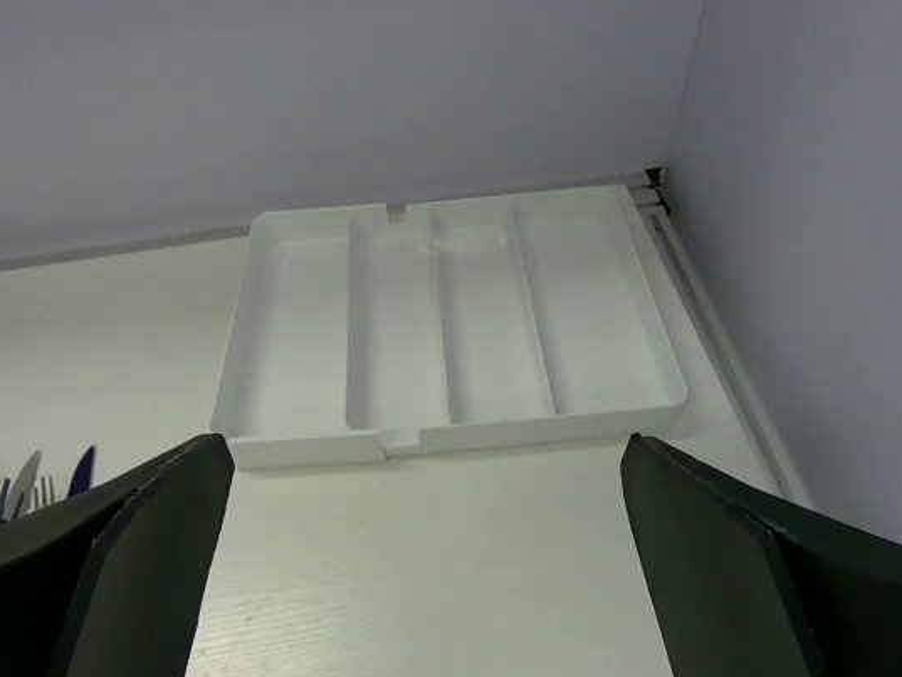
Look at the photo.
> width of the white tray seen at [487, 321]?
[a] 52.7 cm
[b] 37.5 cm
b
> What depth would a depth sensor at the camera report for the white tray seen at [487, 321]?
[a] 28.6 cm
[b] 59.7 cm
b
